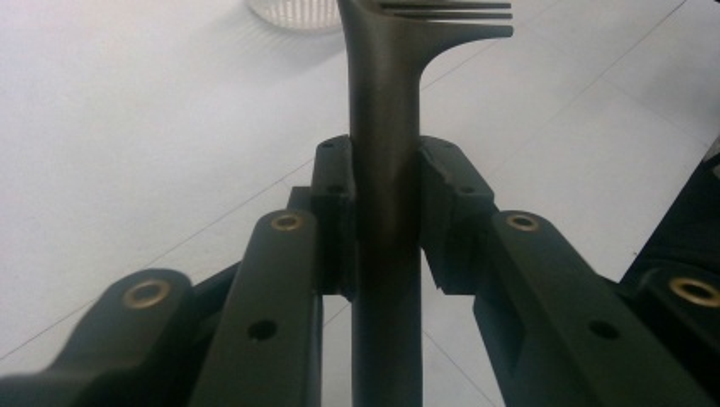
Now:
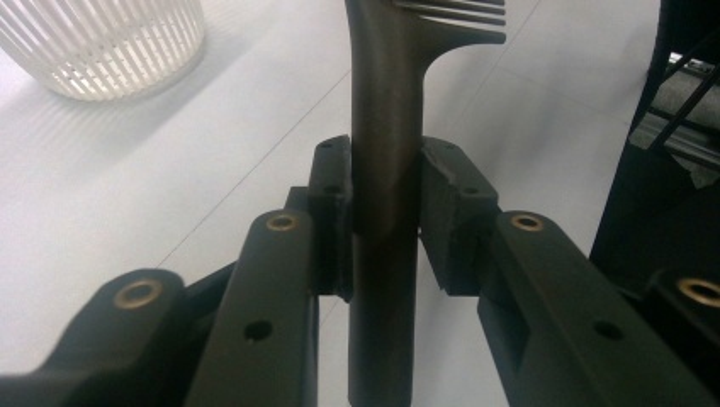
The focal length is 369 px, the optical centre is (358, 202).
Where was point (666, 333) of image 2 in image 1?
on the gripper
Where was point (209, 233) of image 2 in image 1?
hidden
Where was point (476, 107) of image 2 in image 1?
[578, 103]
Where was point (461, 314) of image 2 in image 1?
hidden
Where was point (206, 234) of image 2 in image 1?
hidden
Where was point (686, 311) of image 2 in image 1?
on the gripper
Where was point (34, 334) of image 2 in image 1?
[239, 172]
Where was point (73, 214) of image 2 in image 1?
[266, 102]
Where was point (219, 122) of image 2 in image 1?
hidden
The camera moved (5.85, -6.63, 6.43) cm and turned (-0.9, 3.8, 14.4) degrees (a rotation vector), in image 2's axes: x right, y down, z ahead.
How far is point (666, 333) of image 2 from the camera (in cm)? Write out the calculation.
In image 1: it moves with the camera, so can't triangulate
Depth by eye: about 6.0 cm
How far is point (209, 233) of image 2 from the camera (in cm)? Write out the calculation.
In image 1: hidden, so can't triangulate
Depth by eye: about 21.0 cm
